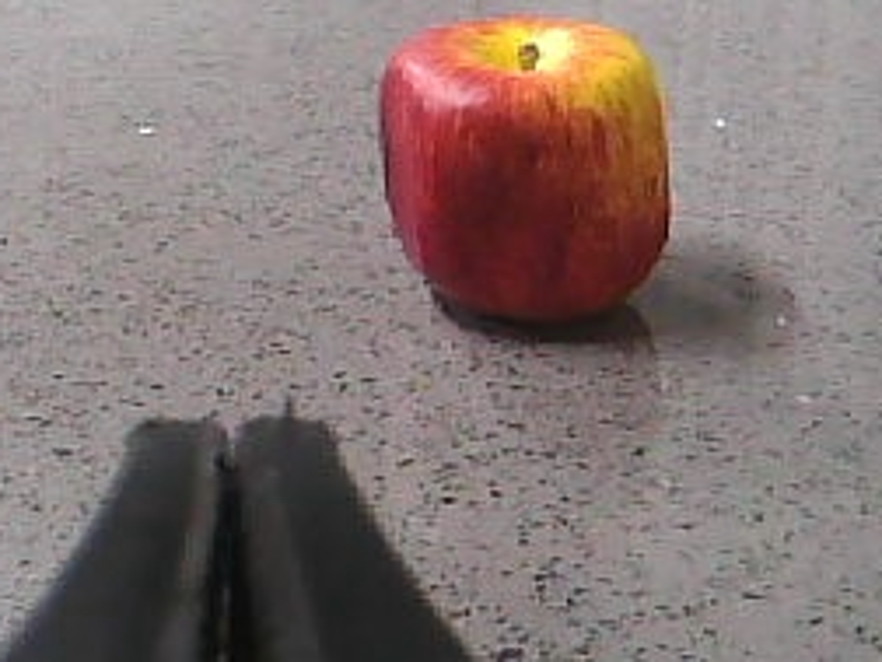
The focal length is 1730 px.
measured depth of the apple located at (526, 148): 38.3 cm
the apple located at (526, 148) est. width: 6.4 cm
